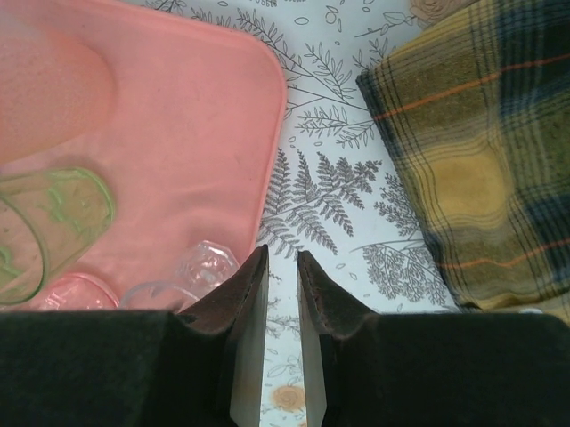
fingertip distance (the tray at (178, 107)) - 13.3 centimeters
required lateral move for the plaid cloth at (481, 160) - right
axial distance tip to the plaid cloth at (481, 160) - 5.2 centimeters
